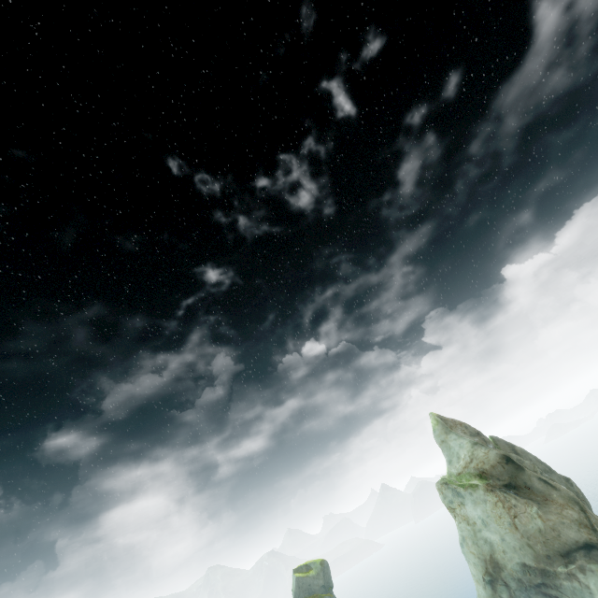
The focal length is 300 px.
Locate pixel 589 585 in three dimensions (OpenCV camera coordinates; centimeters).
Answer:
(2400, 2369, 2473)

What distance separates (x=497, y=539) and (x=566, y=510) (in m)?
6.89

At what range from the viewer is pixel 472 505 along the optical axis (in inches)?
1252

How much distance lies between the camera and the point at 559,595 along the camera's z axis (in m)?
25.7

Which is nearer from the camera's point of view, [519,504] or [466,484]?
[519,504]

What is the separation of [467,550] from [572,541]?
9.10 m

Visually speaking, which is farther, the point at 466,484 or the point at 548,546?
the point at 466,484

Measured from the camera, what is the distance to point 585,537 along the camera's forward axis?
26.6 metres

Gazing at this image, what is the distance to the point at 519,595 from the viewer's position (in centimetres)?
2717

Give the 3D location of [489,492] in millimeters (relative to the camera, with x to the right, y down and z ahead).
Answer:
(19873, 20264, 31250)

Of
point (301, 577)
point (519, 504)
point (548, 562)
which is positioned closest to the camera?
point (548, 562)

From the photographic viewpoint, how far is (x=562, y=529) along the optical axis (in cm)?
2722

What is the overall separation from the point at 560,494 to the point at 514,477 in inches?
144

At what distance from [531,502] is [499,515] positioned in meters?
3.27

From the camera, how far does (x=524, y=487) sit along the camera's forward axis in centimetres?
3105

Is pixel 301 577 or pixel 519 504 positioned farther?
pixel 301 577

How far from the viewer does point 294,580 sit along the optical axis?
52750 millimetres

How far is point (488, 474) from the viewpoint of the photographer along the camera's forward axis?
107 feet

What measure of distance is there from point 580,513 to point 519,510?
5049 mm

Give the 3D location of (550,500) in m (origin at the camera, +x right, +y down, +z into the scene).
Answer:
(24.71, 19.76, 29.34)

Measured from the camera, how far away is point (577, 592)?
25.0m

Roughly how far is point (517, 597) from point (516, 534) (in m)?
4.99

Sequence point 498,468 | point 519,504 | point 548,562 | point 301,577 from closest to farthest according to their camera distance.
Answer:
point 548,562
point 519,504
point 498,468
point 301,577
